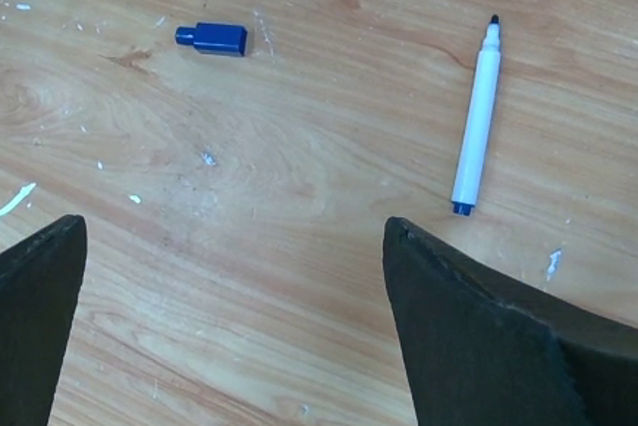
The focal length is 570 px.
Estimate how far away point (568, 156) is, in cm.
23.9
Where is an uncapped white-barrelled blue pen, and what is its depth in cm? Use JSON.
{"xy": [475, 116], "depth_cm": 24.3}
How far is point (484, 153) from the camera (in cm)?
24.2
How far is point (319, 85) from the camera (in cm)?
26.8
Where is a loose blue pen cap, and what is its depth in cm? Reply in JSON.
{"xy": [213, 38], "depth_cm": 27.0}
